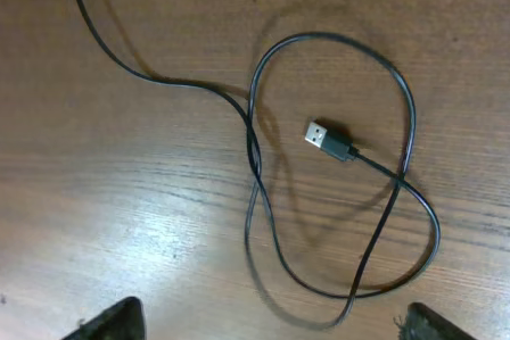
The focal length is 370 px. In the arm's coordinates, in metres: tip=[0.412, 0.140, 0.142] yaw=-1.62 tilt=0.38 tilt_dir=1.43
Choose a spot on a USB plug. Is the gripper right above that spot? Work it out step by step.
USB plug: at (327, 139)
Where the gripper would land: (367, 154)
Error right in the picture ~ -0.024 m
Error up in the picture ~ 0.008 m
Picture right, in the arm's axes = (cos(yaw), sin(yaw)) = (cos(-1.62), sin(-1.62)) = (-0.049, -0.999)
Picture up, in the arm's axes = (-sin(yaw), cos(yaw)) = (0.999, -0.049)
Move = error right * picture right + error up * picture up = -0.024 * (-0.049, -0.999) + 0.008 * (0.999, -0.049) = (0.009, 0.024) m
Goal = tip + move = (0.412, 0.140) + (0.009, 0.024) = (0.421, 0.164) m
Length of the move = sqrt(0.009**2 + 0.024**2) = 0.026 m
Lined up (within 0.02 m)? 0.026 >= 0.02, so no
